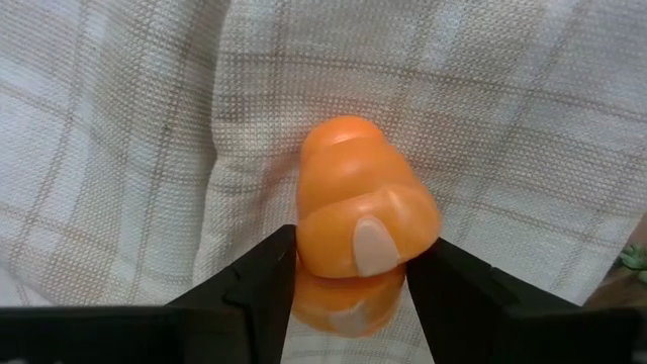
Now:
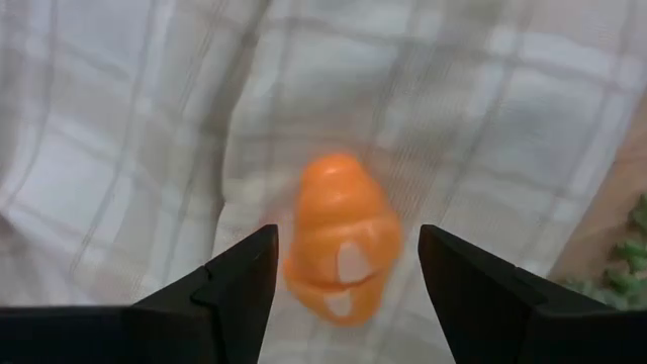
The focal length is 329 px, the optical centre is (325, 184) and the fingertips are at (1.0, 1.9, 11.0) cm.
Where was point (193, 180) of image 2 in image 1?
[171, 128]
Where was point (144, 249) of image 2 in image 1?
[110, 227]
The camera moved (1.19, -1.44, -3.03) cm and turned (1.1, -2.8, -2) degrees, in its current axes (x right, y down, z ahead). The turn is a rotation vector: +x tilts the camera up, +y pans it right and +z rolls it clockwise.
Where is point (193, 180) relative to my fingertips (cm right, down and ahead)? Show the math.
Match in image 1: (171, 128)
Lens distortion: small
With the camera's turn undone = (171, 128) rotated by (-1.1, 2.8, 2) degrees = (192, 131)
Shift in y = 131 - 180 = -49 px
Pixels from centre = 131 - 184 = -53 px
Depth = (focal length * move down - pixels from centre * move ahead) / shift = (329 * (-1.44) - (-53) * (-3.03)) / (-49) = (-473.76 - 160.59) / (-49) = -634.35 / (-49) = 12.9 cm
Right of the camera = (x - centre x) * depth / focal length = (193 - 325) * 12.9 / 329 = -5.2 cm
Down from the camera = (y - centre y) * depth / focal length = (180 - 184) * 12.9 / 329 = -0.2 cm
From the fingertips = (right, down, depth) - fingertips = (-5.2, -0.2, 12.9) - (1.0, 1.9, 11.0) = (-6.2, -2.1, 1.9) cm
Between the fingers? no
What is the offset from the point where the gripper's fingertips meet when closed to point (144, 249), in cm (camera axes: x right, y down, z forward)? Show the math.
Match in image 1: (110, 227)
Lens distortion: small
With the camera's turn undone = (110, 227) rotated by (-1.1, 2.8, 2) degrees = (130, 225)
Shift in y = 225 - 249 = -24 px
Pixels from centre = 225 - 184 = 41 px
Depth = (focal length * move down - pixels from centre * move ahead) / shift = (329 * (-1.44) - 41 * (-3.03)) / (-24) = (-473.76 - (-124.23)) / (-24) = -349.53 / (-24) = 14.6 cm
Right of the camera = (x - centre x) * depth / focal length = (144 - 325) * 14.6 / 329 = -8.0 cm
Down from the camera = (y - centre y) * depth / focal length = (249 - 184) * 14.6 / 329 = 2.9 cm
From the fingertips = (right, down, depth) - fingertips = (-8.0, 2.9, 14.6) - (1.0, 1.9, 11.0) = (-9.0, 1.0, 3.6) cm
Between the fingers? no
